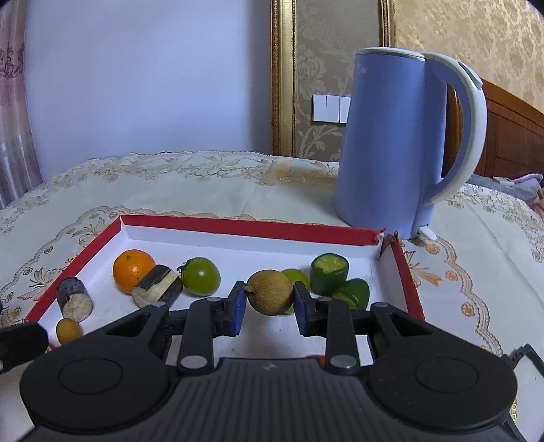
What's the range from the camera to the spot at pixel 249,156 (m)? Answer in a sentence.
The spot at pixel 249,156 appears at a camera distance of 0.580 meters.
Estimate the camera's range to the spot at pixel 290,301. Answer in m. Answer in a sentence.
From where the picture was taken, the spot at pixel 290,301 is about 0.134 meters away.
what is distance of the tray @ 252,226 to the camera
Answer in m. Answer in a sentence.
Seen from the camera, the tray @ 252,226 lies at a depth of 0.265 meters.
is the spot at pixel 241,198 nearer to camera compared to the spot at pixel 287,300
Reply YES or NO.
NO
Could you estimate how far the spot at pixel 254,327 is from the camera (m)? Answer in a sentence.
The spot at pixel 254,327 is at a depth of 0.192 meters.
